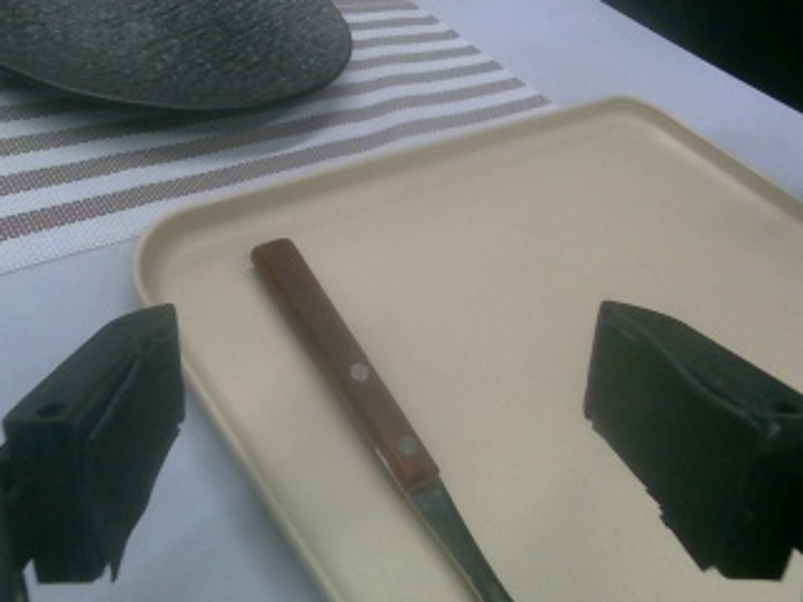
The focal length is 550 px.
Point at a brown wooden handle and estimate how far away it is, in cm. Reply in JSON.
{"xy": [282, 267], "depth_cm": 19.4}
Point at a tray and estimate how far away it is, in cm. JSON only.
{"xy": [470, 237], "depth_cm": 24.7}
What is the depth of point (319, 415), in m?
0.170
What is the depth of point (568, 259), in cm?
25.6
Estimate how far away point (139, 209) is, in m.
0.211
